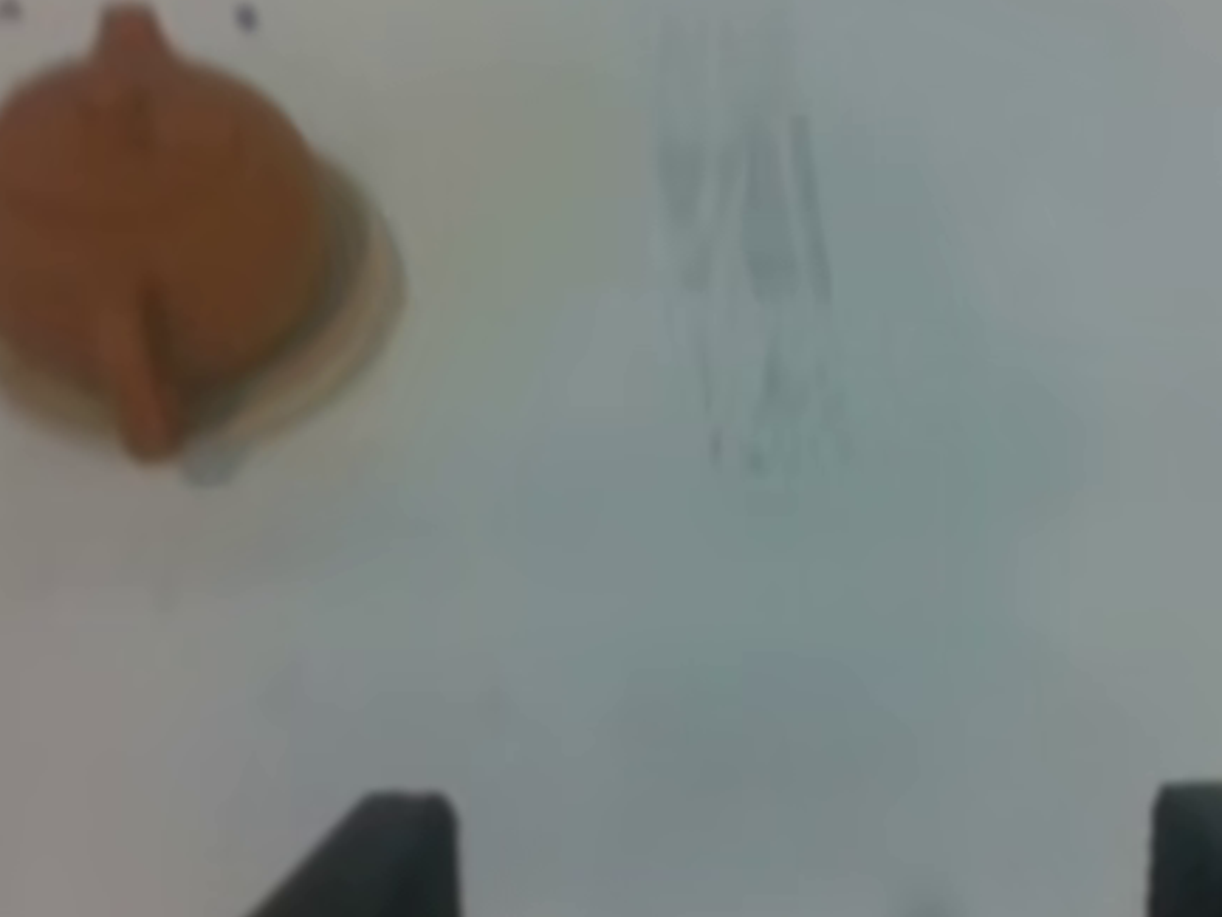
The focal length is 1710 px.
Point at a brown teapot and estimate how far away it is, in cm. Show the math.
Pixel: (136, 210)
Edge pixels: (11, 95), (271, 354)
Apparent size = √((271 − 11)² + (354 − 95)²) = 367 px
Real size ≈ 8.6 cm
Depth = focal length × real size ÷ apparent size = 1710 × 8.6 ÷ 367 = 40.1 cm
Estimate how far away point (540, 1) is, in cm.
53.7
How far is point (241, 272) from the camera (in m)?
0.41
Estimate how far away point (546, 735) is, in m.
0.40
